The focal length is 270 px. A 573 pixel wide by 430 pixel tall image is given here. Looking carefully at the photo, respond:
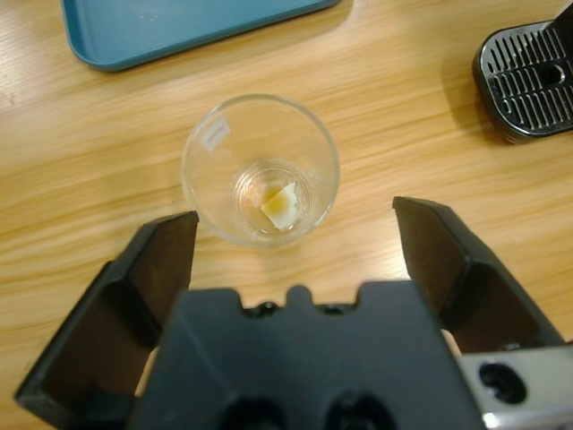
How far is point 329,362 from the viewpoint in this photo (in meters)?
0.045

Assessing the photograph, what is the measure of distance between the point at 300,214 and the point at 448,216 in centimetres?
12.3

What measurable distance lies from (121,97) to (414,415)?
0.877 feet

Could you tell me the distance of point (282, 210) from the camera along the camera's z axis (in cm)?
20.1

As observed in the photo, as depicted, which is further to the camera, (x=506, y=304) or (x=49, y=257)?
(x=49, y=257)

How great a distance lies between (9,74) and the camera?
21.2cm

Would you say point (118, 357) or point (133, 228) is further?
point (133, 228)

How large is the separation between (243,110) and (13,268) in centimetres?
22.2

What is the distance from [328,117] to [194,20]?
0.135 metres

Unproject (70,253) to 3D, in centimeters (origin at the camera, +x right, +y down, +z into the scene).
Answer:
(-17.0, 1.6, 20.1)

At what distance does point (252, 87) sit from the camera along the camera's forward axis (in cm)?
21.1

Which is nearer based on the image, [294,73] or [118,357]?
[118,357]

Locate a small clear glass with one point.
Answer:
[260, 171]

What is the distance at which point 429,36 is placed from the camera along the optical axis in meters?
0.213

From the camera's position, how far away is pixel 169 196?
0.204 m

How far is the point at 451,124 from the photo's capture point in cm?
20.8

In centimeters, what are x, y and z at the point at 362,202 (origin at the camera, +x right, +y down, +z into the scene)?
(5.3, -2.3, 20.4)

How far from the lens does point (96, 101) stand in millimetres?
210
